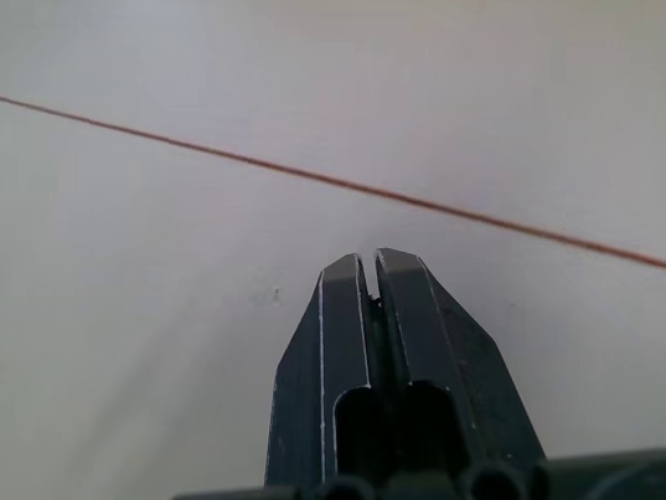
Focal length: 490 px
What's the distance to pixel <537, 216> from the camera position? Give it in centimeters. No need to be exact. 13
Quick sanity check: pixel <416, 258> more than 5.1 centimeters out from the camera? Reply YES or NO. YES
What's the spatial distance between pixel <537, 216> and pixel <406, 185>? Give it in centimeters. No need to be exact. 4
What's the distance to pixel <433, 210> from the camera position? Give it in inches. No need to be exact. 5
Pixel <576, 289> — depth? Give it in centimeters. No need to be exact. 11
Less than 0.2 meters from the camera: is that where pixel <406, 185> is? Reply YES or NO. YES
